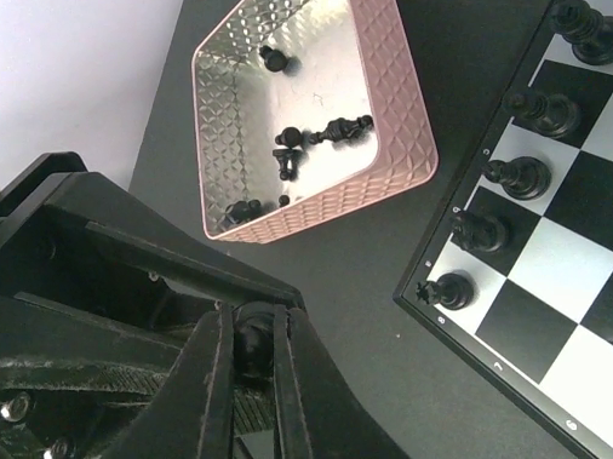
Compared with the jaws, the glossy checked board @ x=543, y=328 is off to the right.
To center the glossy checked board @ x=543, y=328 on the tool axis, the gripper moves 12.4 centimeters to the right and 7.4 centimeters down.
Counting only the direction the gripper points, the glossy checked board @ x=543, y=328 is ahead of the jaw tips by 7.9 centimeters.
